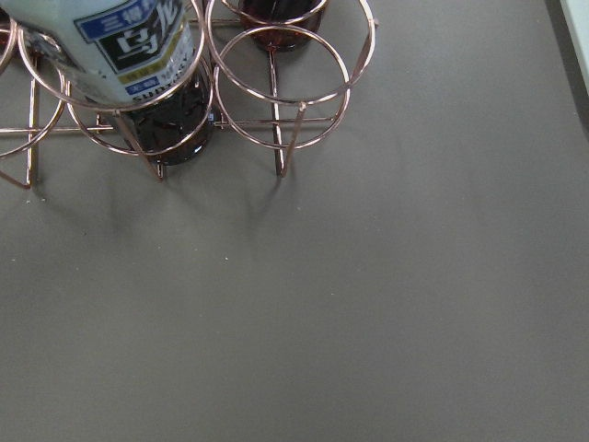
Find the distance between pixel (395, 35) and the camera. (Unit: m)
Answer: 0.359
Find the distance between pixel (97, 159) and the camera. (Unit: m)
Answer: 0.308
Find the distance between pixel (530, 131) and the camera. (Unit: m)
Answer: 0.355
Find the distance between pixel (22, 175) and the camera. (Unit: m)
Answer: 0.299
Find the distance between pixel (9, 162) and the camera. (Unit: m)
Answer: 0.300
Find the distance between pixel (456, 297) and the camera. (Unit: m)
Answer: 0.317
